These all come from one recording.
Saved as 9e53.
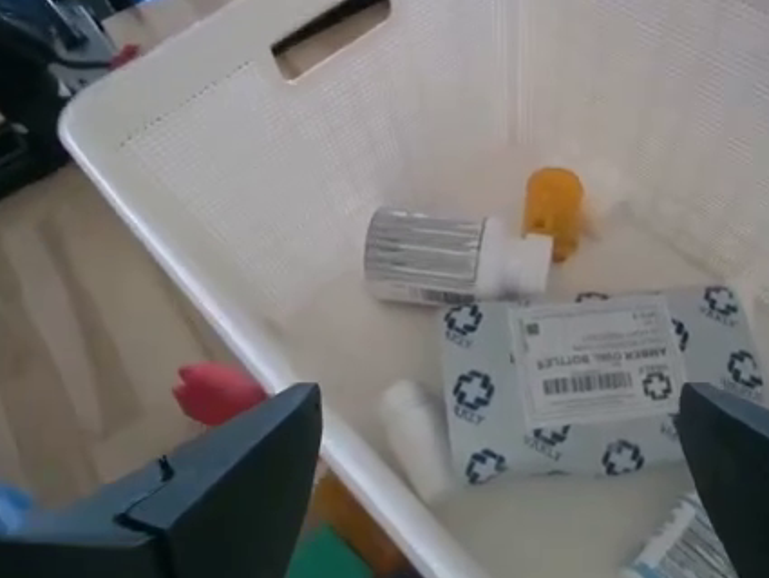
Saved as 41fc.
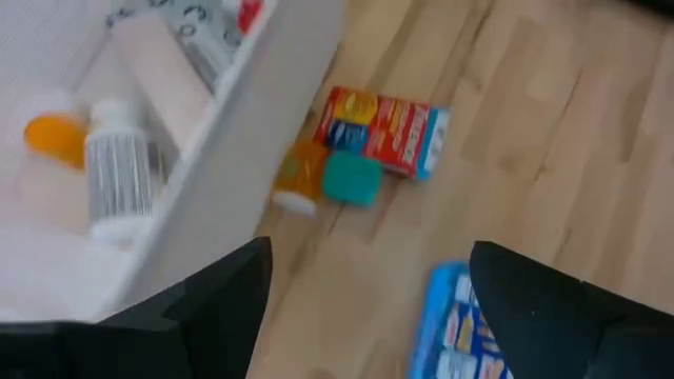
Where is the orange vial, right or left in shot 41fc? Left.
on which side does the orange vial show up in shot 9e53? Right.
